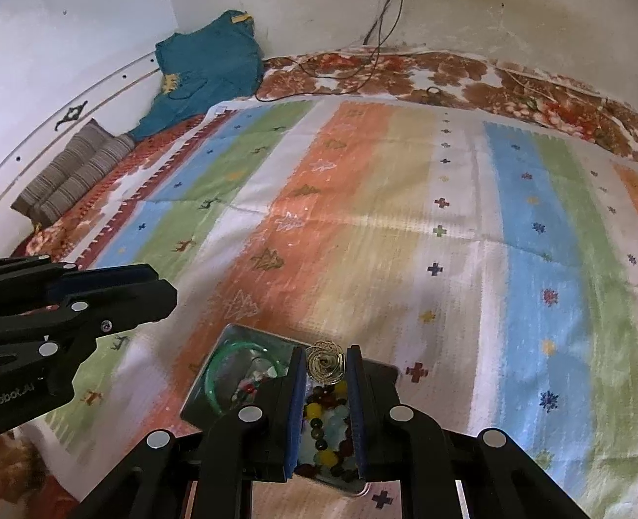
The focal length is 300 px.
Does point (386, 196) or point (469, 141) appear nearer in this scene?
point (386, 196)

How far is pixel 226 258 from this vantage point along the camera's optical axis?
1.196 ft

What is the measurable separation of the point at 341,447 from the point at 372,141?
47.0 cm

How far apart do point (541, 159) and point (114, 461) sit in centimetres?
76.5

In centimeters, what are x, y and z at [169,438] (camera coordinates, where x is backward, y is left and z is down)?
(-6.2, 4.0, 4.6)

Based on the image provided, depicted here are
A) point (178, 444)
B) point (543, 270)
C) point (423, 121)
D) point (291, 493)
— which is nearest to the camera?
point (178, 444)

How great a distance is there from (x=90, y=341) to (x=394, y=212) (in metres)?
0.349

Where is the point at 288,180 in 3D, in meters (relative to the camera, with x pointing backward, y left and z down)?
(-0.455, 0.047, -0.122)

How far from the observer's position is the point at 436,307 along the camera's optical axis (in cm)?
27.7

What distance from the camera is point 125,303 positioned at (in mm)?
101

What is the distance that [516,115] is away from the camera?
1.815 ft

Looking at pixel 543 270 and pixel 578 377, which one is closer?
pixel 578 377

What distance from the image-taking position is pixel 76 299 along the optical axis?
0.087 meters

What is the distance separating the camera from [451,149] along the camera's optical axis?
0.459 meters

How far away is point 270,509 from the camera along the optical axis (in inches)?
6.83

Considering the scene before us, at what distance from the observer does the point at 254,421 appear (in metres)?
0.071

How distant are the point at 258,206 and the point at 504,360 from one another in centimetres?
36.3

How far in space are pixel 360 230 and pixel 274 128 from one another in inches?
14.25

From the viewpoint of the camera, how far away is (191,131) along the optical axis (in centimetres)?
71.0

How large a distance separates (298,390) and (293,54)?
3.710ft

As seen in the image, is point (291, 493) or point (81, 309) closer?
point (81, 309)

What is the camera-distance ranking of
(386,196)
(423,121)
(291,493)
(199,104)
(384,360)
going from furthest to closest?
(199,104) > (423,121) > (386,196) > (384,360) > (291,493)

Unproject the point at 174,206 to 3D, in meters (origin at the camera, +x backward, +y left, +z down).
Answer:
(-0.467, 0.244, -0.093)
